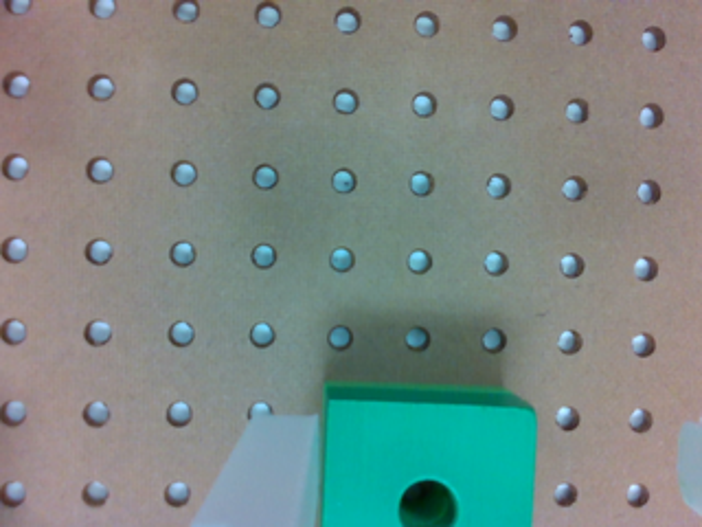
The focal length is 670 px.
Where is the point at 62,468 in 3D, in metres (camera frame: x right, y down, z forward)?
(-0.090, 0.064, 0.212)

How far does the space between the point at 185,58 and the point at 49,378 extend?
10.8 centimetres

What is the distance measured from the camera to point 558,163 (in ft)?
0.729

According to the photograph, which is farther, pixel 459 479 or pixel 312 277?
pixel 312 277

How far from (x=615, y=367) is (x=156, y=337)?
0.150 meters

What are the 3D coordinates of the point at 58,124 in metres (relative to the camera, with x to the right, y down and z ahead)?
(-0.091, -0.043, 0.209)

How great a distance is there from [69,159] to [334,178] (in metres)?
0.082

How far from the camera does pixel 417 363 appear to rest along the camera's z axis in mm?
220

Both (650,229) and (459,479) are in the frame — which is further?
(650,229)

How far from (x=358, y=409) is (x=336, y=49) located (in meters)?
0.112

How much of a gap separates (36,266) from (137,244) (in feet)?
0.102

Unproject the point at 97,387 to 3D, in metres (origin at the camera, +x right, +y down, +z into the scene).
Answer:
(-0.080, 0.039, 0.212)

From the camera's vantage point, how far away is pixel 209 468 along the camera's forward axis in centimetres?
21.5

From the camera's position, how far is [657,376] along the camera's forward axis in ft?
0.744

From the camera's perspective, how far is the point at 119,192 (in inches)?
8.30

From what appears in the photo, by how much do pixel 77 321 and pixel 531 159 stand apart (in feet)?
0.504

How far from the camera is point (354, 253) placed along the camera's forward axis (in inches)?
8.55

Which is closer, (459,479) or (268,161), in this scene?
(459,479)

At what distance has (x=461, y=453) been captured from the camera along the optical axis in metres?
0.191

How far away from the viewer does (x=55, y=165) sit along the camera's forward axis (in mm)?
209

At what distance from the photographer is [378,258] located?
21.8 centimetres
